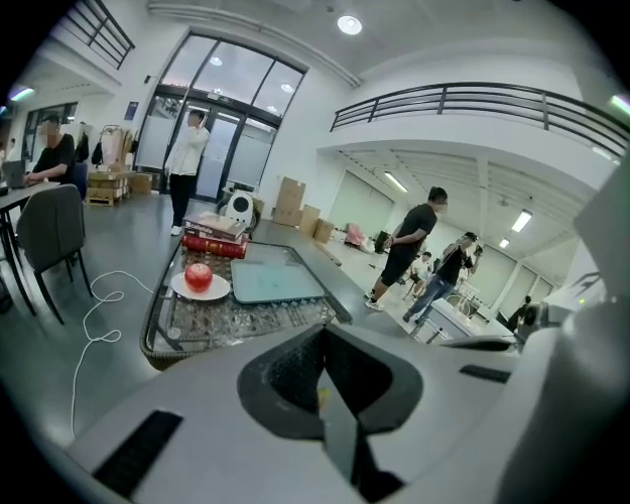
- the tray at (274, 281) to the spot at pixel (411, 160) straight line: 3781 mm
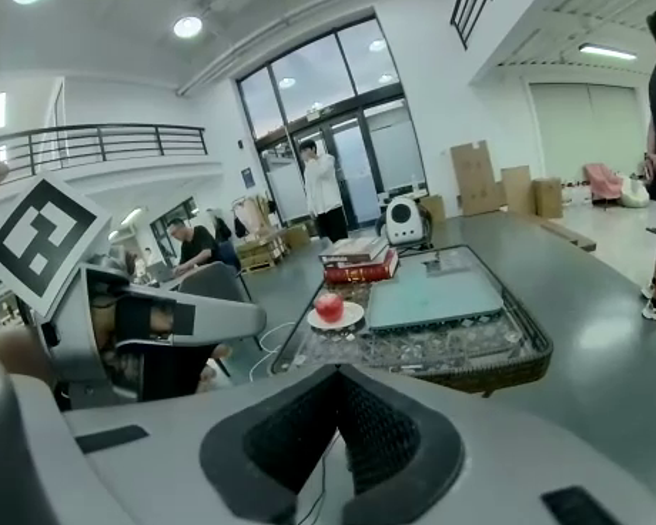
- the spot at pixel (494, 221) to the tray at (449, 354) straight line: 3481 mm
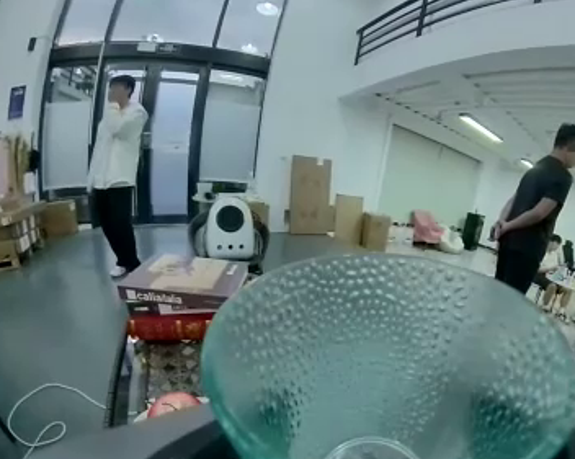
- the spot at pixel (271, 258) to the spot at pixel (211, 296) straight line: 2422 mm
